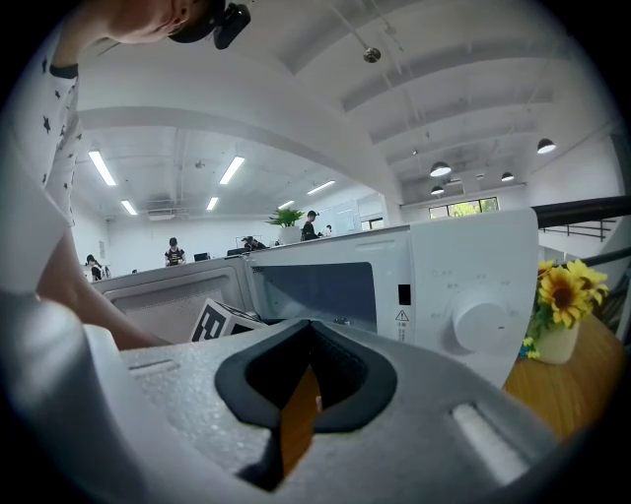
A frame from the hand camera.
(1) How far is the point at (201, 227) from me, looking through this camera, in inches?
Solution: 182.5 in.
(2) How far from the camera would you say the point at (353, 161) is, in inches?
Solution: 95.2 in.
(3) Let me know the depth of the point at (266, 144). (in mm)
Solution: 1382 mm.
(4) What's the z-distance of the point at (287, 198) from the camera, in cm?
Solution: 545.0 cm.
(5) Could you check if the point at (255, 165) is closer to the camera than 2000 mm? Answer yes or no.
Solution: No.
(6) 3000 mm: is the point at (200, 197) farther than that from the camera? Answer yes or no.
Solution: Yes.
